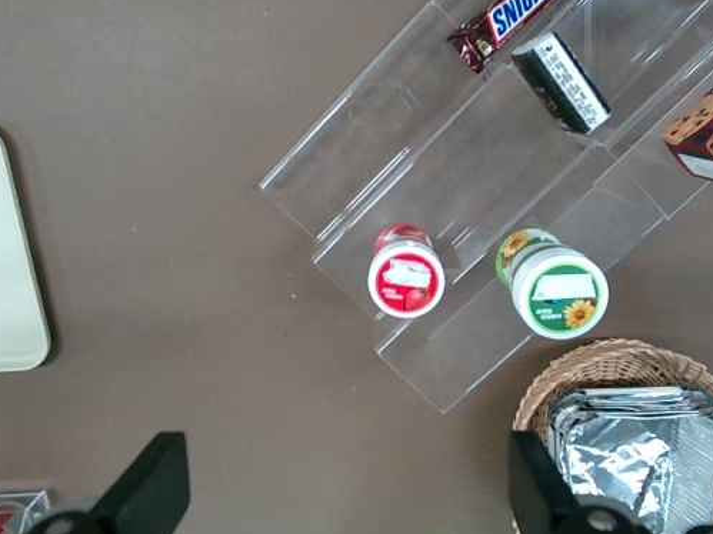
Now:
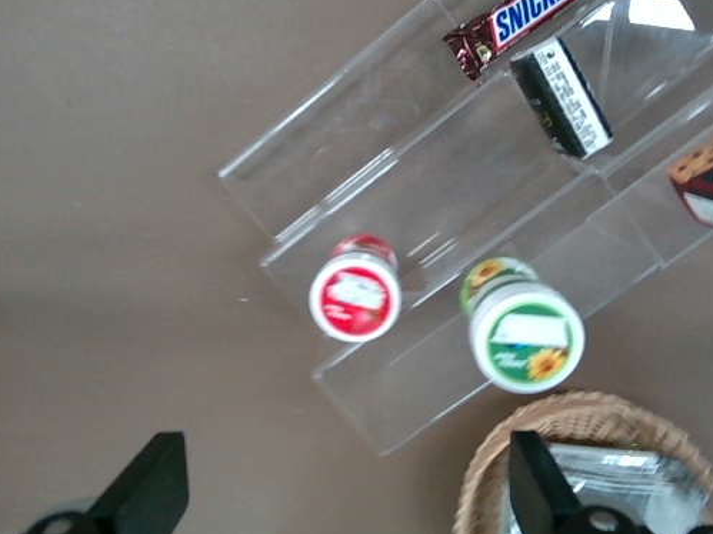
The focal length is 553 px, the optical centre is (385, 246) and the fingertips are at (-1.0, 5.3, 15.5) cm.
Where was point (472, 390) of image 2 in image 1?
[516, 345]
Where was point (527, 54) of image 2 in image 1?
[528, 50]
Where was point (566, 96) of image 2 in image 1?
[566, 82]
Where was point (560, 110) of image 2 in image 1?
[563, 95]
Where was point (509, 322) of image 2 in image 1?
[544, 283]
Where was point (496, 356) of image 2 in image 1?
[537, 312]
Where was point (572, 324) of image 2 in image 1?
[597, 278]
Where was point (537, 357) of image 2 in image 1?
[571, 309]
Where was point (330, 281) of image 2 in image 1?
[384, 268]
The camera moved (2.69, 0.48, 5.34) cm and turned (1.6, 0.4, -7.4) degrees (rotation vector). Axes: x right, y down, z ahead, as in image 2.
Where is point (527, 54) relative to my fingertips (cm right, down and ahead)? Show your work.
Same point in image 1: (528, 50)
Lens distortion: small
Without the rotation = (528, 50) rotated by (-1.6, -0.4, 7.4) degrees = (545, 87)
Disparity in y = 87 - 54 = 33 px
Pixels from centre = 87 - 246 = -159 px
Depth = (focal length * move down - pixels from centre * move ahead) / disparity = (553 * 0.48 - (-159) * 5.34) / 33 = (265.44 - (-849.06)) / 33 = 1114.5 / 33 = 33.8 cm
Right of the camera = (x - centre x) * depth / focal length = (527 - 385) * 33.8 / 553 = 8.7 cm
Down from the camera = (y - centre y) * depth / focal length = (54 - 246) * 33.8 / 553 = -11.7 cm
From the fingertips = (right, down, depth) - fingertips = (8.7, -11.7, 33.8) - (-1.0, 5.3, 15.5) = (9.7, -17.0, 18.3) cm
Is that point where the fingertips would close? no
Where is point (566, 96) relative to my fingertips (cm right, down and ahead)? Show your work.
Same point in image 1: (566, 82)
Lens distortion: small
Without the rotation = (566, 82) rotated by (-1.6, -0.4, 7.4) degrees = (579, 123)
Disparity in y = 123 - 96 = 27 px
Pixels from centre = 123 - 246 = -123 px
Depth = (focal length * move down - pixels from centre * move ahead) / disparity = (553 * 0.48 - (-123) * 5.34) / 27 = (265.44 - (-656.82)) / 27 = 922.26 / 27 = 34.2 cm
Right of the camera = (x - centre x) * depth / focal length = (566 - 385) * 34.2 / 553 = 11.2 cm
Down from the camera = (y - centre y) * depth / focal length = (96 - 246) * 34.2 / 553 = -9.3 cm
From the fingertips = (right, down, depth) - fingertips = (11.2, -9.3, 34.2) - (-1.0, 5.3, 15.5) = (12.2, -14.6, 18.7) cm
Is that point where the fingertips would close? no
